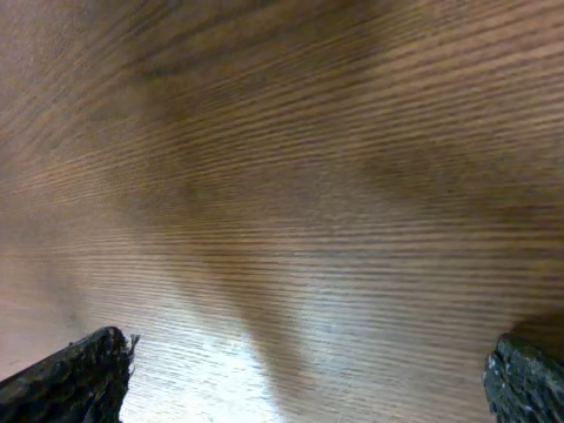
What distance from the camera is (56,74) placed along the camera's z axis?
0.21 metres

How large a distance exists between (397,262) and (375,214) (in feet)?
0.05

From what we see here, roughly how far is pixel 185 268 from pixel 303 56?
0.10 meters

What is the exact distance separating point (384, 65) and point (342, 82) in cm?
1.4

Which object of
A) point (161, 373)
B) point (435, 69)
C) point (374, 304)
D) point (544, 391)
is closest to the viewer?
point (544, 391)

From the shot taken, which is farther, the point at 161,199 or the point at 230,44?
the point at 161,199

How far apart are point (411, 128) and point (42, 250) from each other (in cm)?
25.6

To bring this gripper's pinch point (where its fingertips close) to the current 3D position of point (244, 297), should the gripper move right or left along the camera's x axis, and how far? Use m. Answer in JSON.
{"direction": "left", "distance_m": 0.022}

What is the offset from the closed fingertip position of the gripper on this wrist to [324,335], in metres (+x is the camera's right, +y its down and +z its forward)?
(0.007, 0.008, 0.035)

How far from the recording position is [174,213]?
6.63 inches

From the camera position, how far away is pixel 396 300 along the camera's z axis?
110 mm

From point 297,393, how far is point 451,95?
0.12 m

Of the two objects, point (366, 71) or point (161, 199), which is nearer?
point (366, 71)

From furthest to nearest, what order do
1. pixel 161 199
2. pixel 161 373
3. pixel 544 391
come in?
pixel 161 373 → pixel 161 199 → pixel 544 391

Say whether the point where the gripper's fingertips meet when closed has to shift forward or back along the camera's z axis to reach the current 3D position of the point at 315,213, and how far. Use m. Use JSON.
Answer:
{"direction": "forward", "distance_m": 0.028}

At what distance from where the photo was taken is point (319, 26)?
110 mm

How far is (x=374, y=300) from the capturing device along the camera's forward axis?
115 mm

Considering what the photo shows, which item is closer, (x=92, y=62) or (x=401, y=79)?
(x=401, y=79)

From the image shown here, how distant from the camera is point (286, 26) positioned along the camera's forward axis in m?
0.12

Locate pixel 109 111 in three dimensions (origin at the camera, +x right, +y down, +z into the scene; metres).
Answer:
(-0.080, -0.047, 0.185)

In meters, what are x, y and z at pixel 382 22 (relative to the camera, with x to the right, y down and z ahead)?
(0.027, -0.050, 0.098)

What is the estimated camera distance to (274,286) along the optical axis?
0.458 feet

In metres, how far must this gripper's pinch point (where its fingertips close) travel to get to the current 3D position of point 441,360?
0.04

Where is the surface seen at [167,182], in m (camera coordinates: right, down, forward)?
(-0.048, -0.012, 0.167)

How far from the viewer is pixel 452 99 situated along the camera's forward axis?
0.09 m

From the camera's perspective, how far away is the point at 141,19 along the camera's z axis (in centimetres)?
15.9

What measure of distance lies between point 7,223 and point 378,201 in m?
0.29
